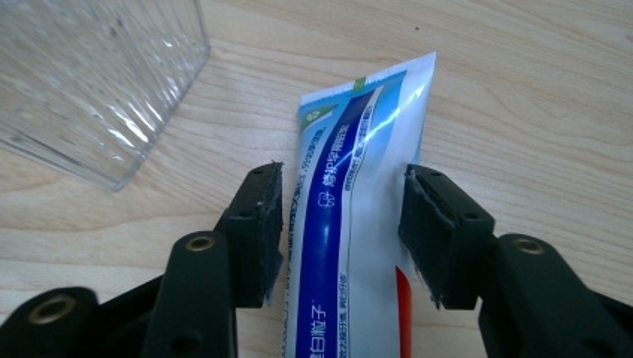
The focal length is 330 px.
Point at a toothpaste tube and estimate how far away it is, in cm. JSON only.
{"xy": [362, 117], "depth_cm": 10.5}
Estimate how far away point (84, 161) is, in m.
0.101
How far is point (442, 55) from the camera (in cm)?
15.9
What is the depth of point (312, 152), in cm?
10.5
